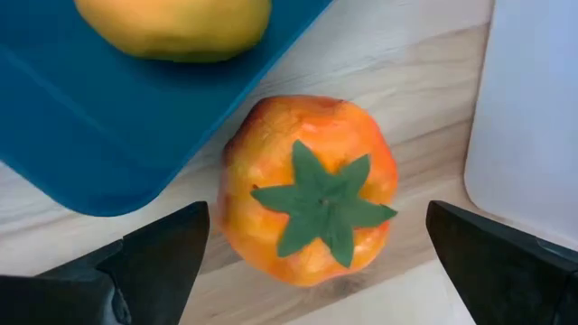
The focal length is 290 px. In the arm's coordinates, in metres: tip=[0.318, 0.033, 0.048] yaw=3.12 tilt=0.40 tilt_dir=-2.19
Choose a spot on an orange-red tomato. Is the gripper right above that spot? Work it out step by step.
Orange-red tomato: pixel (321, 121)
Going straight down, the gripper lands at: (318, 216)
Error right in the picture ≈ 0.000 m
Error up in the picture ≈ 0.035 m
Picture right, in the arm's axes = (cos(yaw), sin(yaw)) = (cos(3.12), sin(3.12)) = (-1.000, 0.022)
Picture up, in the arm's axes = (-sin(yaw), cos(yaw)) = (-0.022, -1.000)
Move = error right * picture right + error up * picture up = 0.000 * (-1.000, 0.022) + 0.035 * (-0.022, -1.000) = (-0.001, -0.035) m
Target = tip + move = (0.318, 0.033) + (-0.001, -0.035) = (0.317, -0.002) m
Length of the move = sqrt((-0.001)^2 + (-0.035)^2) = 0.035 m
Lined up (within 0.02 m)? 0.035 >= 0.02, so no
